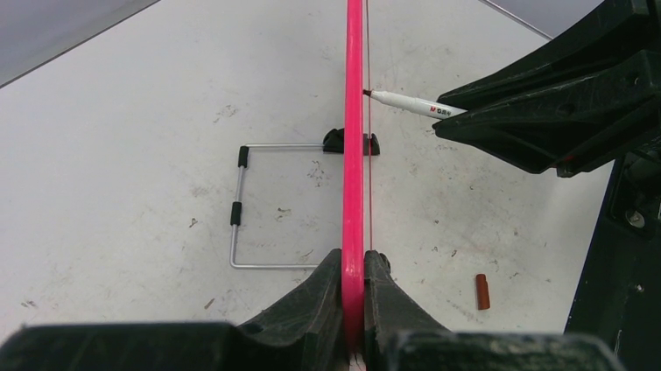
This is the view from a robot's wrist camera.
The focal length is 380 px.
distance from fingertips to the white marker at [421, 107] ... 5.0 inches
